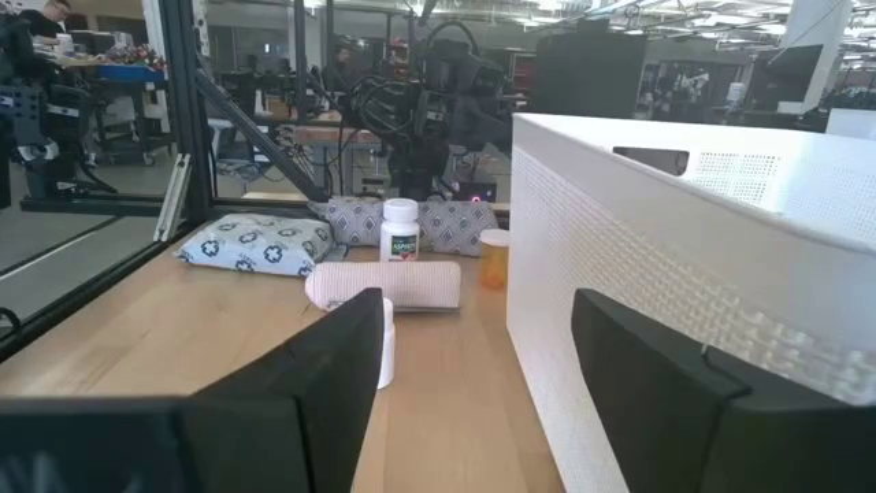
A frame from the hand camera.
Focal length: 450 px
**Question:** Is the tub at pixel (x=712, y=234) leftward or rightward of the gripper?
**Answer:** right

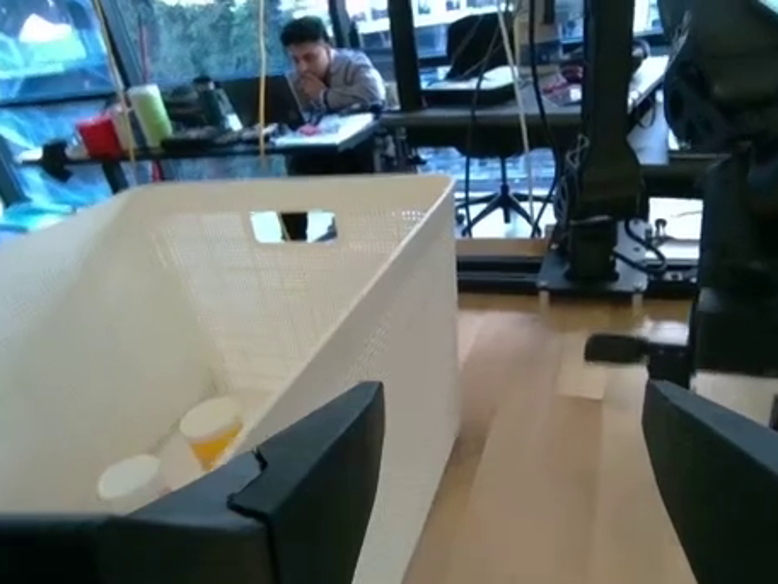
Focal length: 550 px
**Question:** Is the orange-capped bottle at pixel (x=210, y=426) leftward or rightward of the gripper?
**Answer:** left

